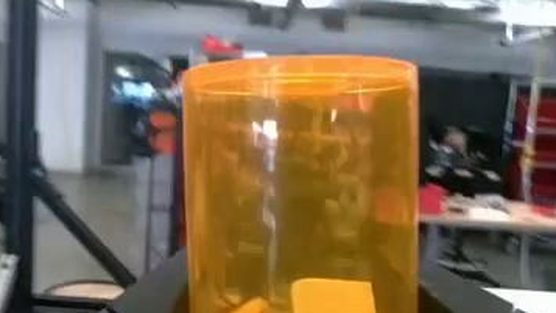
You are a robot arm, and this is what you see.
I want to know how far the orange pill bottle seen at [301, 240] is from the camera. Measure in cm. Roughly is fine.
8 cm
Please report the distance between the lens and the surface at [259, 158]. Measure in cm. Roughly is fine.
8 cm
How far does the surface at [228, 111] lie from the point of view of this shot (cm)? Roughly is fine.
8 cm
